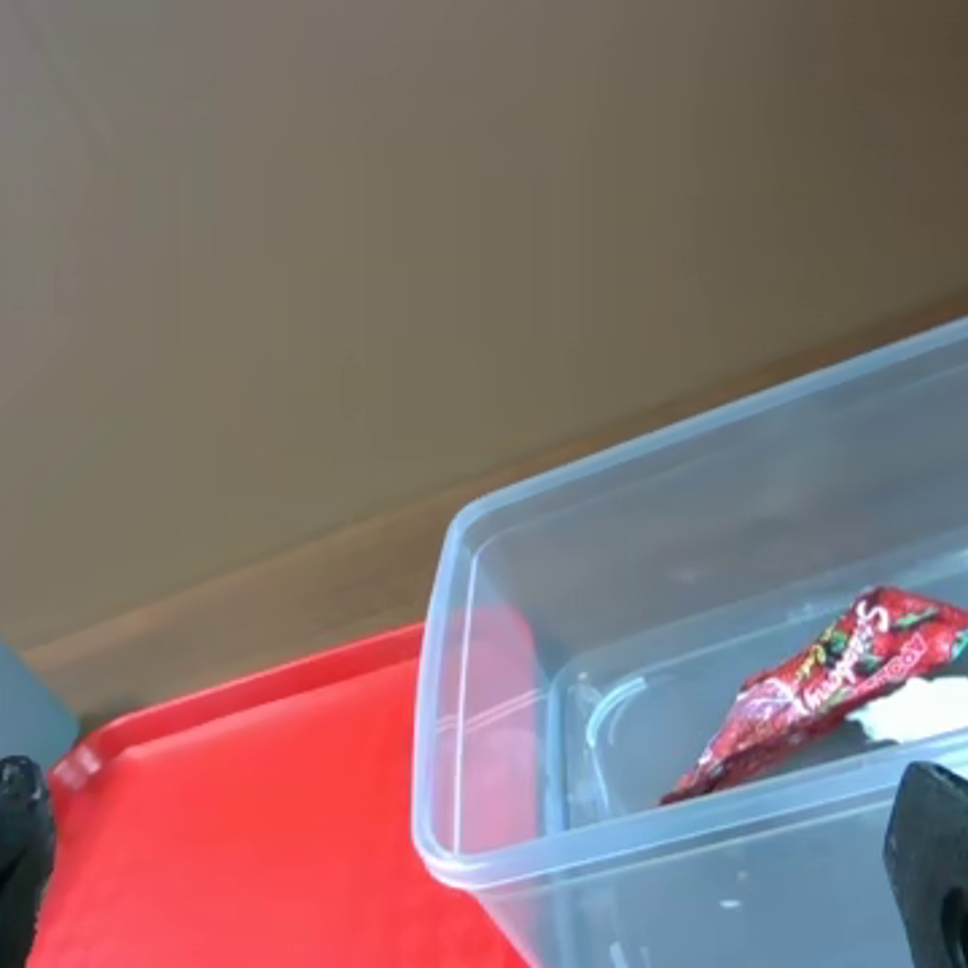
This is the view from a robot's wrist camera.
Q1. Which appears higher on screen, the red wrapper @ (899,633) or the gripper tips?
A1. The red wrapper @ (899,633).

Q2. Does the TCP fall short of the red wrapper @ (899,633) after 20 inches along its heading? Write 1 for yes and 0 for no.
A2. 0

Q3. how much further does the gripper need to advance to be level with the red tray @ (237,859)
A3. About 8.3 inches.

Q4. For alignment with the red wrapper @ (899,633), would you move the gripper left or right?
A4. Right.

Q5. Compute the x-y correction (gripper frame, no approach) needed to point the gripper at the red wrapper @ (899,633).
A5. Right 6.2 inches, down 4.5 inches.

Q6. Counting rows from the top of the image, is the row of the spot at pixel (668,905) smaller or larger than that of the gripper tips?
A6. Larger.

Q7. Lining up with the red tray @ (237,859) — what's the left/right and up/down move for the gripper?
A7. Left 4.1 inches, down 9.6 inches.

